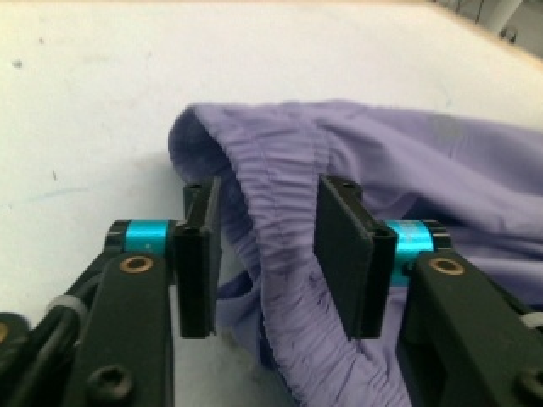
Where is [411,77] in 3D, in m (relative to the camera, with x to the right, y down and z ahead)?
(0.124, -0.113, 0.341)

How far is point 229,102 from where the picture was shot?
239mm

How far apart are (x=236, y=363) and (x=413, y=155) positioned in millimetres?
149

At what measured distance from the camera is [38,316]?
120mm

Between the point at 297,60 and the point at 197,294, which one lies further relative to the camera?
the point at 297,60

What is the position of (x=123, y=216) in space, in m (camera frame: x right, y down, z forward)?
(-0.066, 0.006, 0.157)

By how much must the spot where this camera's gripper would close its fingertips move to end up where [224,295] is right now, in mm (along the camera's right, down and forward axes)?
(-16, 27, 23)

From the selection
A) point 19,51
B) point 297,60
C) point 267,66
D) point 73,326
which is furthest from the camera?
point 297,60

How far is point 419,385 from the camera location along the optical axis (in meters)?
0.073

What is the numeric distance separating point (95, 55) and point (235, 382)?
22.3 centimetres

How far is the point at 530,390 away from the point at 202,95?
0.223 meters

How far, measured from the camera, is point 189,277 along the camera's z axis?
0.254ft

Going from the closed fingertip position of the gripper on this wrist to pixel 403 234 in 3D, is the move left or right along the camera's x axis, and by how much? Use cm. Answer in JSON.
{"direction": "right", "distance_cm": 3.1}

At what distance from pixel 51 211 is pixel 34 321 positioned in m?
0.050

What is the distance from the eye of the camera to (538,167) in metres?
0.243

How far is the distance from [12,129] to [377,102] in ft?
0.803

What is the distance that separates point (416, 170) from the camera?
0.676 ft

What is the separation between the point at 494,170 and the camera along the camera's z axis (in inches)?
9.64

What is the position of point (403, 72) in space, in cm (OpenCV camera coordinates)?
(11.8, -11.9, 34.4)

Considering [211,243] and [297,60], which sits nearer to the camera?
[211,243]

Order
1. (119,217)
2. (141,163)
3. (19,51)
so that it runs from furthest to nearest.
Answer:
(19,51)
(141,163)
(119,217)

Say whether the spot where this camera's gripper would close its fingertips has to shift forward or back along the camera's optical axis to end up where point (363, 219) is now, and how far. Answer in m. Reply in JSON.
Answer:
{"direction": "back", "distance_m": 0.028}

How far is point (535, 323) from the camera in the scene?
0.068 meters

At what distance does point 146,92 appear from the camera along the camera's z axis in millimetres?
223

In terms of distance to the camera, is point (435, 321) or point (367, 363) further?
point (367, 363)

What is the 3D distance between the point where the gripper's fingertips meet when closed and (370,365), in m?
0.059

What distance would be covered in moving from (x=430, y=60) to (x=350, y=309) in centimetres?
36.6
